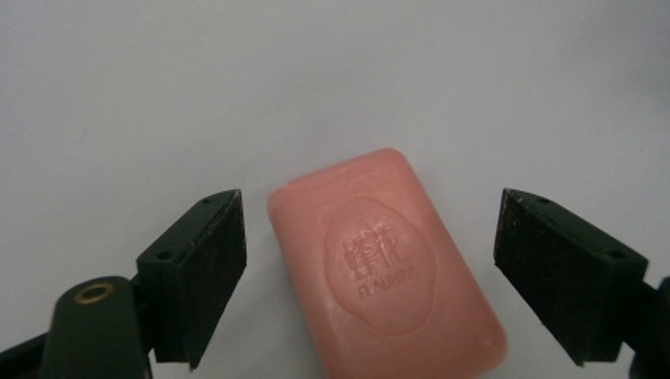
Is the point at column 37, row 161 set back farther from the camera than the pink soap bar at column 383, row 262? yes
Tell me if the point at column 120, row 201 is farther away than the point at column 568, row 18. no
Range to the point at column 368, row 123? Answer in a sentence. From where the picture was taken, the point at column 368, row 123 is about 0.161 m away.
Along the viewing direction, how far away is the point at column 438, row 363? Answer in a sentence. The distance from the camera to the point at column 438, row 363 comes out to 0.094 m.
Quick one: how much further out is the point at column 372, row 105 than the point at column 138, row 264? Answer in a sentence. The additional distance from the camera to the point at column 372, row 105, beyond the point at column 138, row 264, is 0.102 m.
